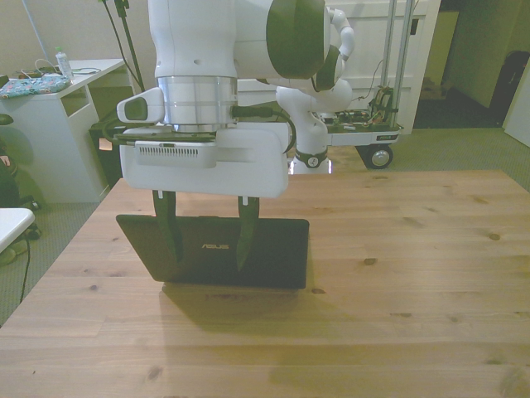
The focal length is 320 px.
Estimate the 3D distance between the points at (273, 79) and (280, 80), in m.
0.02
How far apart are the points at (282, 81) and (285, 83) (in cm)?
0.8
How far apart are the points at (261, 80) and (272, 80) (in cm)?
2.7
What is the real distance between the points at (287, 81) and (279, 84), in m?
0.03
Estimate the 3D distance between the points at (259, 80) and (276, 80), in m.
0.04
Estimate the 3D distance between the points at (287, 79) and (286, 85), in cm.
2.9
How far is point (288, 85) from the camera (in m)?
0.77
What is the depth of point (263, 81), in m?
0.78
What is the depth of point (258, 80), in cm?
78.3
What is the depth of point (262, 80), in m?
0.78
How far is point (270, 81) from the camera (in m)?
0.77
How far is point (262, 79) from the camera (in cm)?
76.9
